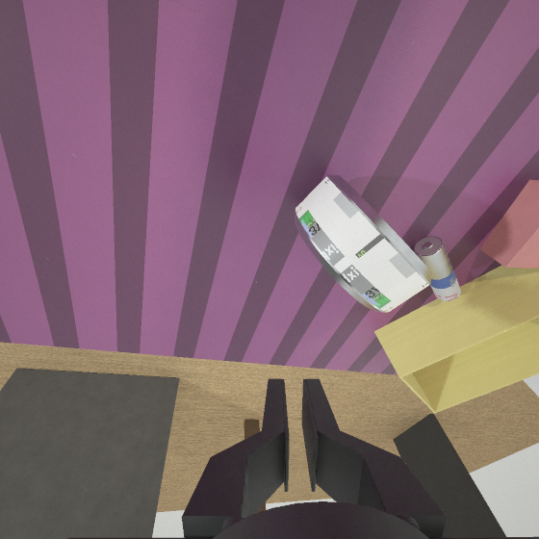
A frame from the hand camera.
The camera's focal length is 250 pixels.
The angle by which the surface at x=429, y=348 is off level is 90 deg.
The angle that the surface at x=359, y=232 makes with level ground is 46 deg.
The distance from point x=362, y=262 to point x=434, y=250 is 12.0 cm.
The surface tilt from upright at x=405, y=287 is 82 deg.
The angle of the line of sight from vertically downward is 38 deg.
